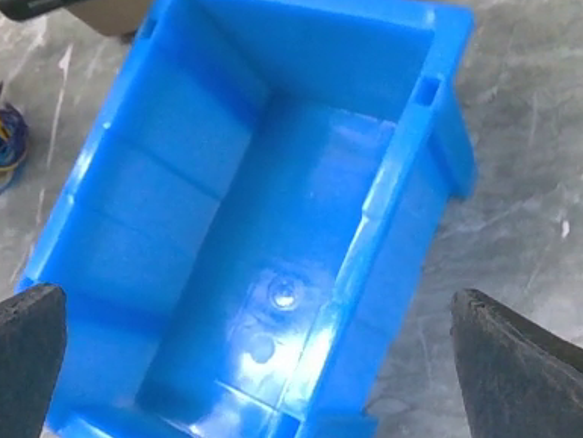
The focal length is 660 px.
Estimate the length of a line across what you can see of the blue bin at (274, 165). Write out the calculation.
Actual span ≈ 17.1 cm
Edges: (77, 160), (403, 310)
Span in the image = √((403 − 77)² + (310 − 160)²) = 359 px
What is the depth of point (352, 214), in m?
0.363
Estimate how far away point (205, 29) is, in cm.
33.4
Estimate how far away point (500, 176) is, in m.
0.341
